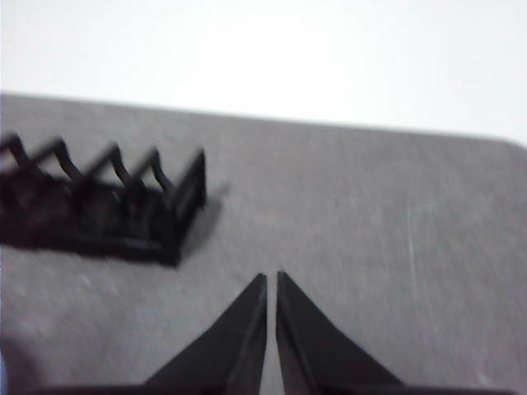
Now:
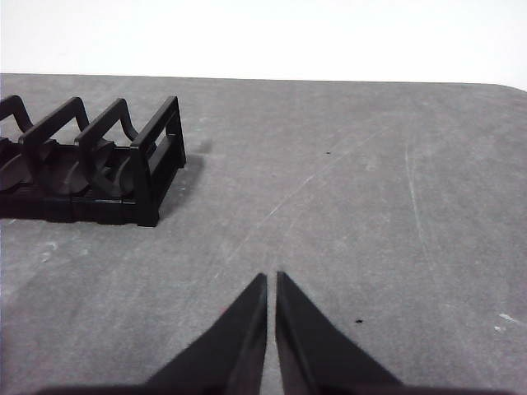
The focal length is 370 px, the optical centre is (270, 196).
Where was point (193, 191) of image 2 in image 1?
[210, 233]
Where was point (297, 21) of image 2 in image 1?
[316, 70]
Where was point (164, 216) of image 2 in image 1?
[184, 257]
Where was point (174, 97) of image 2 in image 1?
[201, 149]
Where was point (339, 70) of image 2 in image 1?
[352, 115]
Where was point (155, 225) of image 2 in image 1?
[176, 266]
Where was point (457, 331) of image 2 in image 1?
hidden
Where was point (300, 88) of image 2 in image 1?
[315, 130]
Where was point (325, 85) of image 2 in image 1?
[338, 128]
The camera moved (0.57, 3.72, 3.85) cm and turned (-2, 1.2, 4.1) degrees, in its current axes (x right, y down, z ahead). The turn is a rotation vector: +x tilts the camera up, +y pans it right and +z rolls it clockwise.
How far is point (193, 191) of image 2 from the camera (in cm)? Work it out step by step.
Same point in image 1: (210, 233)
Lens distortion: small
Without the rotation = (210, 233) rotated by (2, -1.2, -4.1) degrees = (205, 225)
Disparity in y = 225 - 191 = 34 px
Pixels from centre = 225 - 196 = 29 px
Depth = (focal length * move down - pixels from centre * move ahead) / disparity = (370 * 3.72 - 29 * 3.85) / 34 = (1376.4 - 111.65) / 34 = 1264.75 / 34 = 37.2 cm
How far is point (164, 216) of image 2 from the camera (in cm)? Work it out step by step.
Same point in image 1: (184, 257)
Lens distortion: small
Without the rotation = (184, 257) rotated by (2, -1.2, -4.1) degrees = (180, 250)
Disparity in y = 250 - 216 = 34 px
Pixels from centre = 250 - 196 = 54 px
Depth = (focal length * move down - pixels from centre * move ahead) / disparity = (370 * 3.72 - 54 * 3.85) / 34 = (1376.4 - 207.9) / 34 = 1168.5 / 34 = 34.4 cm
